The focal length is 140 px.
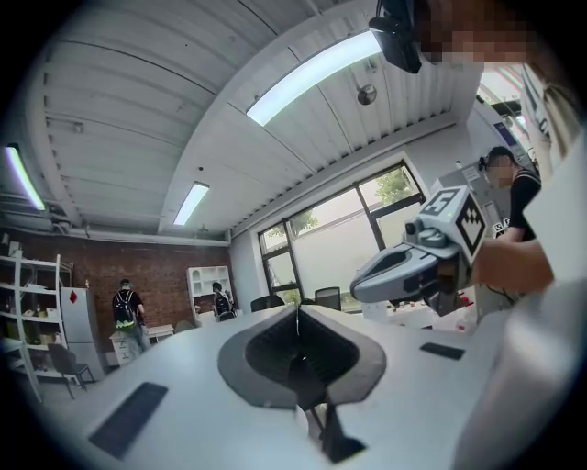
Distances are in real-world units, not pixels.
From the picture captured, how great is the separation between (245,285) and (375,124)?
4.381 m

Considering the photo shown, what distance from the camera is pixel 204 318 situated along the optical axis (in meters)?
2.574

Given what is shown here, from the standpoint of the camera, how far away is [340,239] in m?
2.583

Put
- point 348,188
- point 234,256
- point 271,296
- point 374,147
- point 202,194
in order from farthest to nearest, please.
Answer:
point 234,256 → point 348,188 → point 374,147 → point 202,194 → point 271,296

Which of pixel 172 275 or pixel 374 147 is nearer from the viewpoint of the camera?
pixel 374 147

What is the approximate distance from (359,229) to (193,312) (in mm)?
4021

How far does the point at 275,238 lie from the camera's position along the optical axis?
11.430 ft

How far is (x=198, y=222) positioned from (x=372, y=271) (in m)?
3.720

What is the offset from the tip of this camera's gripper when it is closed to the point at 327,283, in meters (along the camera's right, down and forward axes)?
(0.650, 0.910, 2.538)

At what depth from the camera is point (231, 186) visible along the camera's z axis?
2201 mm

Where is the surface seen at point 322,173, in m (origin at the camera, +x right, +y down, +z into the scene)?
(0.499, -1.118, 2.373)

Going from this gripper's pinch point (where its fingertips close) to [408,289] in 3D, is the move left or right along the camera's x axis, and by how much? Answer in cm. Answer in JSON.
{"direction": "right", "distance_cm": 10.8}

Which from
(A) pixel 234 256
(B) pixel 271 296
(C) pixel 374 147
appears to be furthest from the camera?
(A) pixel 234 256

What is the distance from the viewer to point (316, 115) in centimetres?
133.9

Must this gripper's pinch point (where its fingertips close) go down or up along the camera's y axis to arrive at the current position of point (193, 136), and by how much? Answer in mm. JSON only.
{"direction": "up", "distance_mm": 1035}

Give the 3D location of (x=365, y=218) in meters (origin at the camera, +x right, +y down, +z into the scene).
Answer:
(1.279, -0.313, 2.343)

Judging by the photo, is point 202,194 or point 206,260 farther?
point 206,260

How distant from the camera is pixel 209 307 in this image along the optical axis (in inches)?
115.87

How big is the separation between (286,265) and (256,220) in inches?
51.35

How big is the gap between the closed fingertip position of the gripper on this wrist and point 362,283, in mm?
79

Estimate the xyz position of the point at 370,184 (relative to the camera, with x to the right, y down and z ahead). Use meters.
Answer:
(1.396, -0.954, 2.306)

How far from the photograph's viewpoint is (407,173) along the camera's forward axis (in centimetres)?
187.4

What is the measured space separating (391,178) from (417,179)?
48.4 cm

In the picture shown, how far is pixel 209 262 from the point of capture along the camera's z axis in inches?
135.61

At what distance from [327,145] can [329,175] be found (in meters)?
0.552

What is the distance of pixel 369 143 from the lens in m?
1.906

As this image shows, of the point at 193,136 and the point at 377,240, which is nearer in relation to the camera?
the point at 193,136
